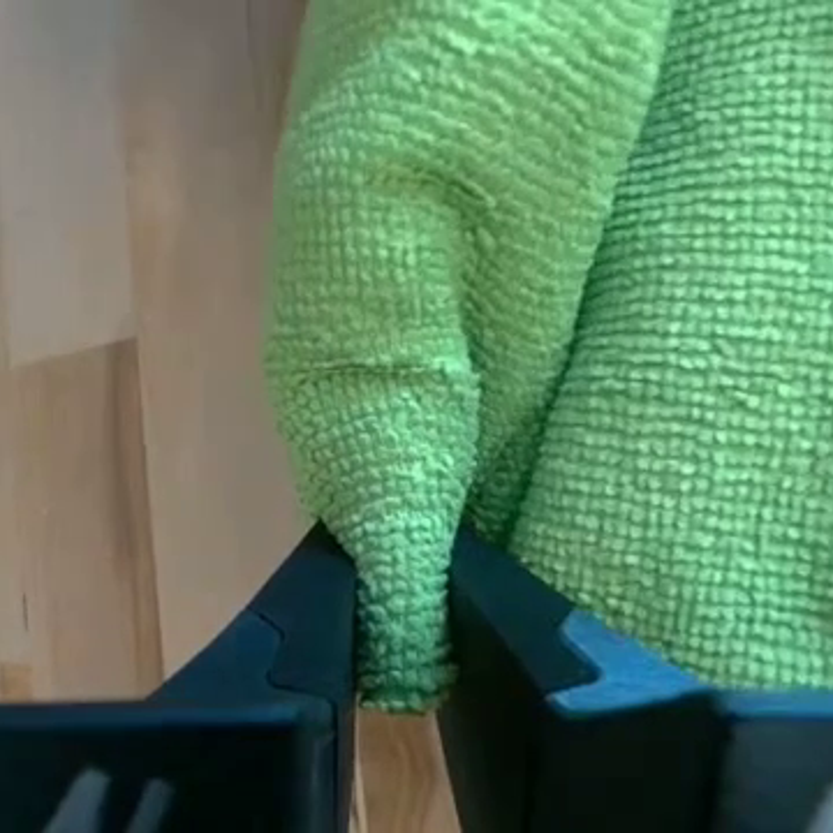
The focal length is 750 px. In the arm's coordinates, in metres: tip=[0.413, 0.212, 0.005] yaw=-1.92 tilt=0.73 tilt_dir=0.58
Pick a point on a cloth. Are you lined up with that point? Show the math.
Cloth: pixel (662, 292)
Where the gripper would land if lowered vertically: (391, 545)
Offset right in the picture ≈ 0.036 m
Offset up in the picture ≈ 0.035 m
Picture right, in the arm's axes = (cos(yaw), sin(yaw)) = (cos(-1.92), sin(-1.92)) = (-0.342, -0.940)
Picture up, in the arm's axes = (-sin(yaw), cos(yaw)) = (0.940, -0.342)
Move = offset right × picture right + offset up × picture up = 0.036 × (-0.342, -0.940) + 0.035 × (0.940, -0.342) = (0.021, -0.046) m
Target = tip + move = (0.413, 0.212) + (0.021, -0.046) = (0.434, 0.166) m
Length of the move = √(0.021² + (-0.046)²) = 0.051 m
Lined up (within 0.02 m)? 0.051 ≥ 0.02, so no
